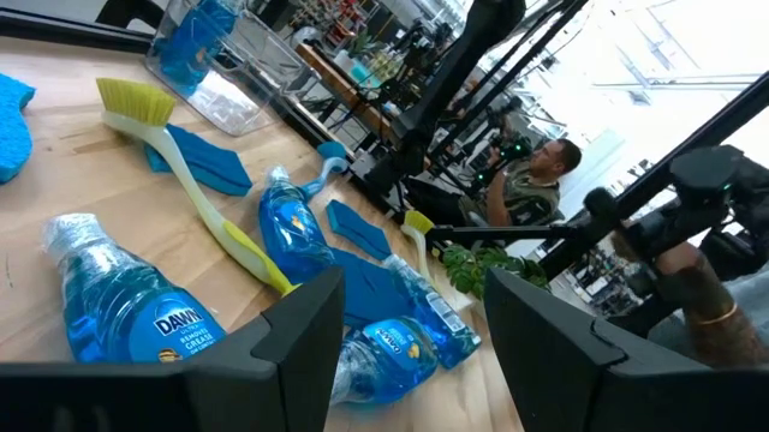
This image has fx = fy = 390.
Query: What lateral correction lines the TCP up with the blue sponge at [19, 97]? Round it.
Result: Left by 28 centimeters
